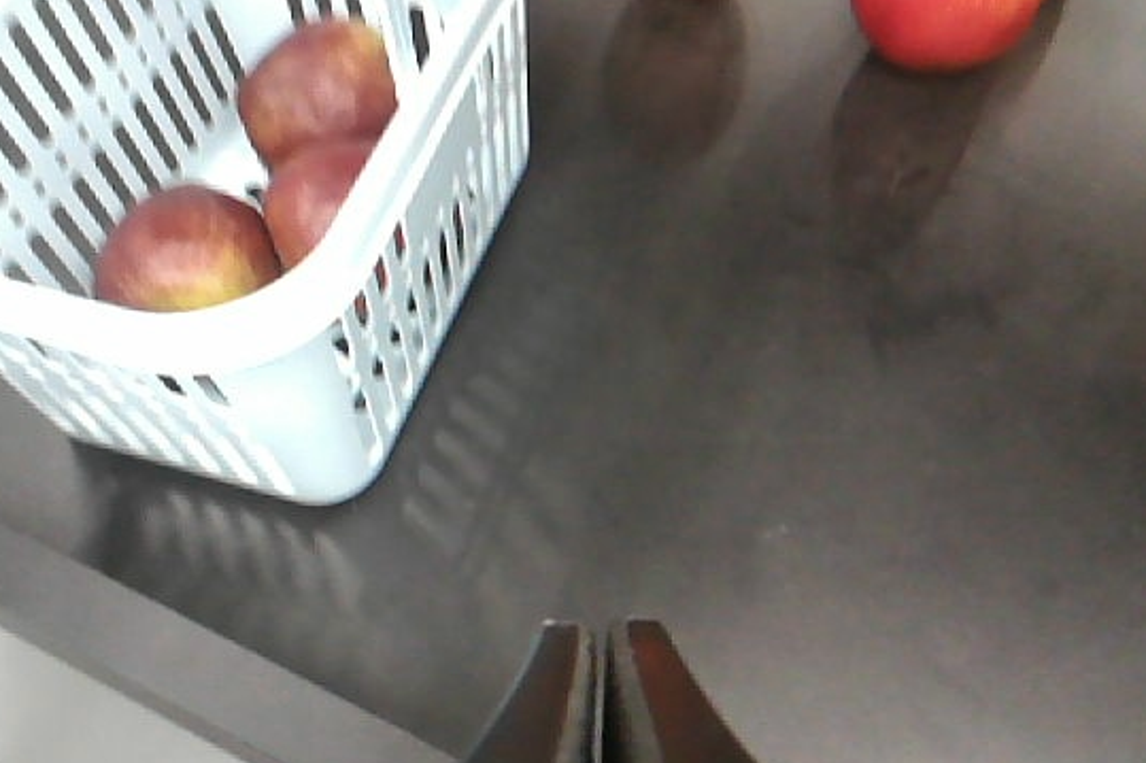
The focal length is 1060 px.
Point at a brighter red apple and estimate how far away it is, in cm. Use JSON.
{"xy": [934, 13], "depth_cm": 46.6}
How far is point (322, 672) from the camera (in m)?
0.37
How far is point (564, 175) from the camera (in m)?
0.49
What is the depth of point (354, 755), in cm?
31.2
